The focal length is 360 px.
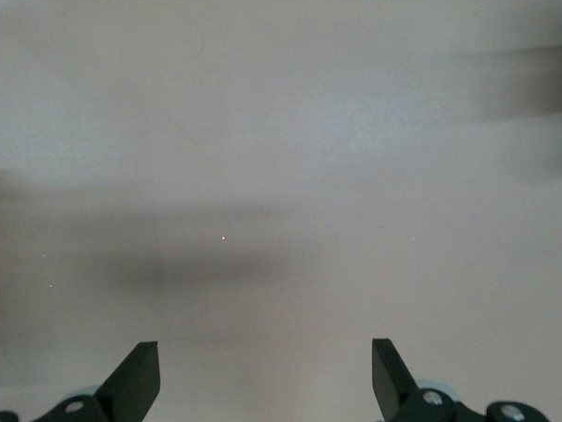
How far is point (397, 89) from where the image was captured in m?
0.551

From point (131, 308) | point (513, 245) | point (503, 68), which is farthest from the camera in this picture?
point (131, 308)

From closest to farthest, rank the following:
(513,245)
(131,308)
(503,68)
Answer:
(503,68) → (513,245) → (131,308)

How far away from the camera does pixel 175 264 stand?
2.004 ft

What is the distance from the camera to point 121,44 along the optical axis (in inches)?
22.29

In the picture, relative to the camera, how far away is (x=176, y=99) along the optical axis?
22.58 inches

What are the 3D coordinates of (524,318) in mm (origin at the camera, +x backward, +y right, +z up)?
(-589, 406, -179)

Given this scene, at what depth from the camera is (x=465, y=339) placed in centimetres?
60.0

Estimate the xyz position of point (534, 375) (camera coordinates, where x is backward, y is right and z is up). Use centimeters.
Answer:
(-60.1, 43.4, -28.1)

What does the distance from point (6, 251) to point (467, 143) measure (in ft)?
2.570

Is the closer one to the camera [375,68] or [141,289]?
[375,68]

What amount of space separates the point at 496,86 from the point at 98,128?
626 millimetres

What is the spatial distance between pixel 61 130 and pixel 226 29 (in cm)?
31.0

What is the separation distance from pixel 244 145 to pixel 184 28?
0.199 metres

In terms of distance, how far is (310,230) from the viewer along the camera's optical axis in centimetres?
58.9

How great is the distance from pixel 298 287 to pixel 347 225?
5.16 inches

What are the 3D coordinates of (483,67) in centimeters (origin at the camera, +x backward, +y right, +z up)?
(-54.0, 30.8, 21.8)

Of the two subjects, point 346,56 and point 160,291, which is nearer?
point 346,56

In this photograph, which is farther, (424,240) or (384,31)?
(424,240)

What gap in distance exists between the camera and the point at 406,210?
576mm

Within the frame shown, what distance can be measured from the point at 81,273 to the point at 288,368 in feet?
1.287

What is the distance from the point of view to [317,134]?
0.568 m

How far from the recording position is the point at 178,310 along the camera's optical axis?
621mm
